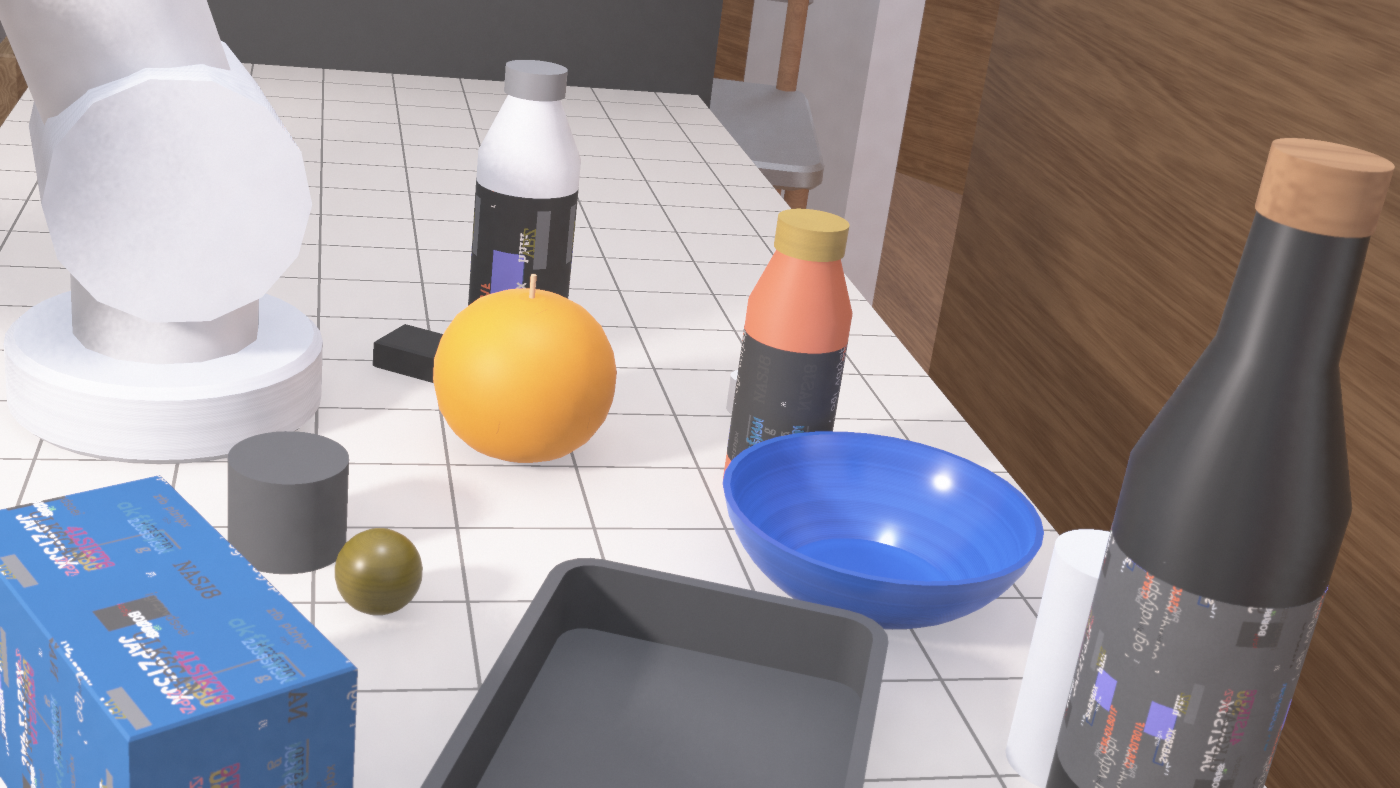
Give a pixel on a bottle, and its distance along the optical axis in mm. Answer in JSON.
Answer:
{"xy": [1231, 506], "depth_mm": 414}

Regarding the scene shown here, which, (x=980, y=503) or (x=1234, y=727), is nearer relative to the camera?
(x=1234, y=727)

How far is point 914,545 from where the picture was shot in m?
0.662

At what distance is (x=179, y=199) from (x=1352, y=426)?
0.672 metres

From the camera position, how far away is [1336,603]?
3.102 ft

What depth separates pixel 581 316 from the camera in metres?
0.685

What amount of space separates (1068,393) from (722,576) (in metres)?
0.720

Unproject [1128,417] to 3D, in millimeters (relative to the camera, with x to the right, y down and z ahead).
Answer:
(322, 18, 1192)

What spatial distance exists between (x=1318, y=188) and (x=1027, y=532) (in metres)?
0.255

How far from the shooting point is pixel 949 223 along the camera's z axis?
331.5 centimetres

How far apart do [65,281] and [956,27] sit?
112.67 inches

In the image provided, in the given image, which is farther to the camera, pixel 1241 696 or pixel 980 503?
pixel 980 503

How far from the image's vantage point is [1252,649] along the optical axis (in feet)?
1.402

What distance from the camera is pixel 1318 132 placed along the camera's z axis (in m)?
0.974

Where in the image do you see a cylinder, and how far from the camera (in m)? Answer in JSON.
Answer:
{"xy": [288, 501], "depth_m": 0.583}

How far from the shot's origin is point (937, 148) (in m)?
3.551

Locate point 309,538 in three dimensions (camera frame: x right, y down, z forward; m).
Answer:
(-0.146, 0.054, 0.593)

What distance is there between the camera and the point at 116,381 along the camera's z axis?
2.128 feet
